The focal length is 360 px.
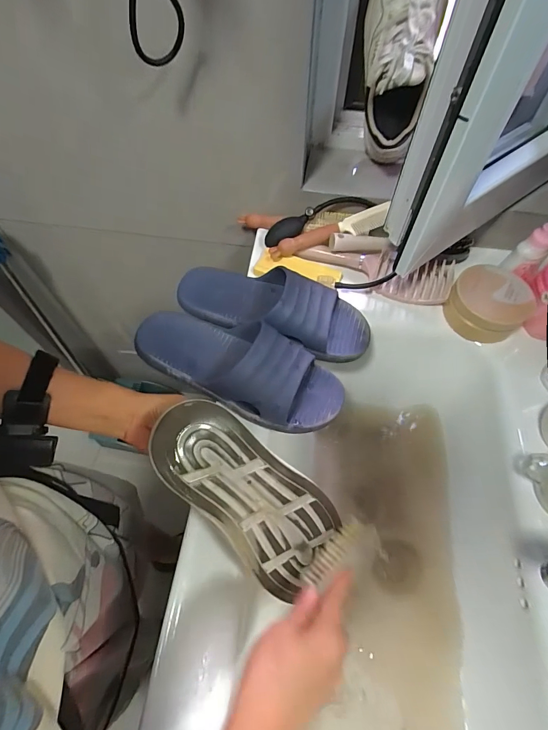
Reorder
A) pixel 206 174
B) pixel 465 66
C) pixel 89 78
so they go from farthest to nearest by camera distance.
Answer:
pixel 206 174, pixel 89 78, pixel 465 66

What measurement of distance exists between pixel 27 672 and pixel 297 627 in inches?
7.69

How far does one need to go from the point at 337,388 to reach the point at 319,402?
32mm

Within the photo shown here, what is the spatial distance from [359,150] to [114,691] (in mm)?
922

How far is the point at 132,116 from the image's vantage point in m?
0.614

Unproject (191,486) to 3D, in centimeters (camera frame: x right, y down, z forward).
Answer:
(-7.5, 11.0, 32.6)

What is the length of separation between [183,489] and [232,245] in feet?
1.729

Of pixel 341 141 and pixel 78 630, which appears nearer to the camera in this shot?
pixel 78 630

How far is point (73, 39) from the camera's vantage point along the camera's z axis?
0.500 metres

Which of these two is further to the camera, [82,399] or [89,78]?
[89,78]

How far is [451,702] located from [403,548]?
16.1 centimetres

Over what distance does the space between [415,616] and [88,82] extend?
897 mm

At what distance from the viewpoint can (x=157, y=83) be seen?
21.52 inches

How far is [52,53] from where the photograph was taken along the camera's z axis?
523 mm

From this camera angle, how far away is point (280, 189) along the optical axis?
2.388 ft

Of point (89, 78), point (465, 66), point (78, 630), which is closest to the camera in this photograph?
point (465, 66)

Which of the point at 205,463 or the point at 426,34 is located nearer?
the point at 205,463

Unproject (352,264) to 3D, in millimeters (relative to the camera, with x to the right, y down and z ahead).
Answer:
(125, -161, 586)

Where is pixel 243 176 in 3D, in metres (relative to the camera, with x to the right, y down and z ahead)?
(-0.059, -0.364, 0.707)

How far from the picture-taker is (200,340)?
1.634 feet

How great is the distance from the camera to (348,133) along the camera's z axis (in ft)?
2.086

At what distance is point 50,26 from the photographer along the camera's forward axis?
0.486 meters

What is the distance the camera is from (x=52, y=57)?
0.529 metres
